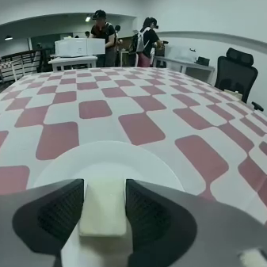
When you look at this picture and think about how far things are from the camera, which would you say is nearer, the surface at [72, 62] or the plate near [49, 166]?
the plate near [49, 166]

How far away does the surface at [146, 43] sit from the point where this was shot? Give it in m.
1.89 meters

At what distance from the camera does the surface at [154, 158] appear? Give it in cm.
15 centimeters

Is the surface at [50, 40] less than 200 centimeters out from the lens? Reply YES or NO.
NO

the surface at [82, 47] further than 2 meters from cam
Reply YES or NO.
NO

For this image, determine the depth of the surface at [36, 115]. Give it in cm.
20 centimeters

